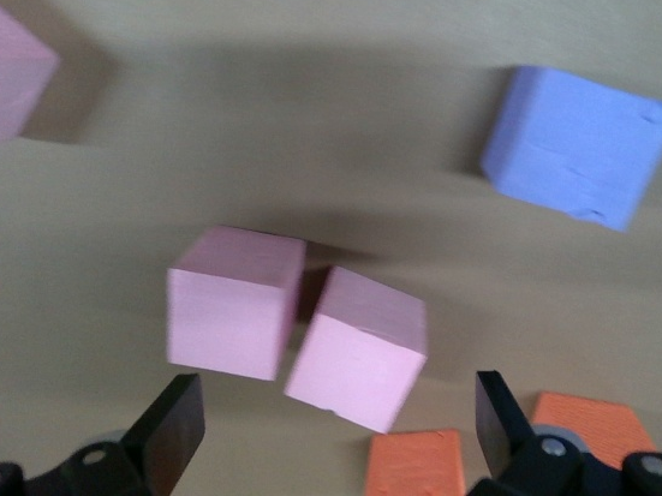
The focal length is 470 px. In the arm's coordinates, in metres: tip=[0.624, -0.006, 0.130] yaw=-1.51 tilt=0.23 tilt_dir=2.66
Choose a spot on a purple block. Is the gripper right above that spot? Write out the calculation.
Purple block: pixel (365, 354)
Spot straight below the gripper: (375, 240)
Error right in the image ~ 0.000 m
Error up in the image ~ -0.043 m
Image right, in the arm's axes = (cos(yaw), sin(yaw)) = (cos(-1.51), sin(-1.51)) = (0.061, -0.998)
Image up, in the arm's axes = (-sin(yaw), cos(yaw)) = (0.998, 0.061)
Move = error right * image right + error up * image up = 0.000 * (0.061, -0.998) + (-0.043) * (0.998, 0.061) = (-0.043, -0.003) m
Goal = tip + move = (0.624, -0.006) + (-0.043, -0.003) = (0.581, -0.009) m
Length of the move = sqrt((-0.043)**2 + (-0.003)**2) = 0.043 m
Lined up (within 0.02 m)? 0.043 >= 0.02, so no
